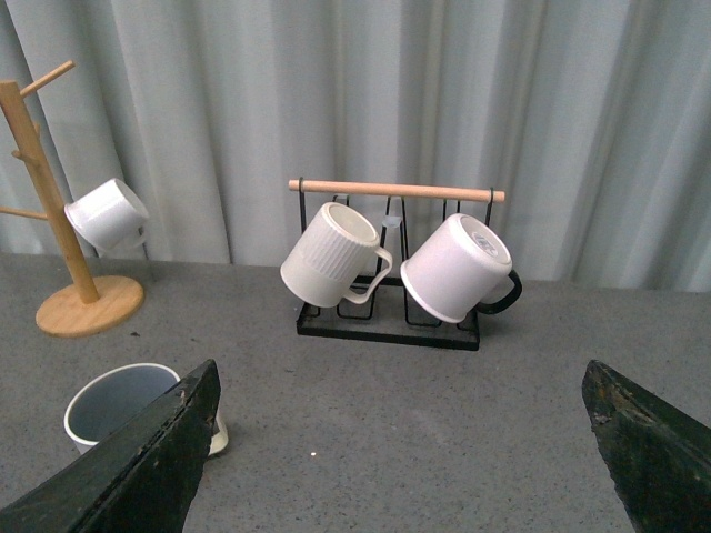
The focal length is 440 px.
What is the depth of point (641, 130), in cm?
57.7
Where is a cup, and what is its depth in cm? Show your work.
Location: (339, 241)
Endpoints: (310, 304), (367, 221)
Span in pixels = √((367 - 310)² + (304 - 221)²) = 101 px
Actual span ≈ 11.6 cm
Distance = focal length · actual span / span in pixels = 440 · 11.6 / 101 = 50.5 cm
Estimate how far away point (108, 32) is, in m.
0.561
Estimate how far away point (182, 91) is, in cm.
56.5
